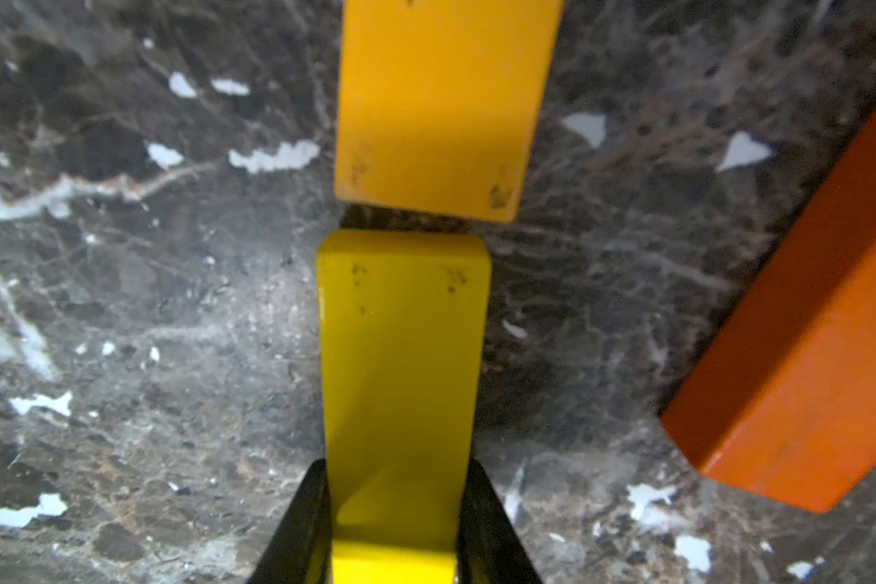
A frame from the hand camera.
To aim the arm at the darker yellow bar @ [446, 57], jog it 7 millimetres right and 87 millimetres up.
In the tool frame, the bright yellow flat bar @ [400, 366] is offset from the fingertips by 1 millimetre right, 40 millimetres up and 9 millimetres back.
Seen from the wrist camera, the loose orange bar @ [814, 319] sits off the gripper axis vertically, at 51 millimetres up.
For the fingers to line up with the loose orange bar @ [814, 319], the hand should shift 70 millimetres right.
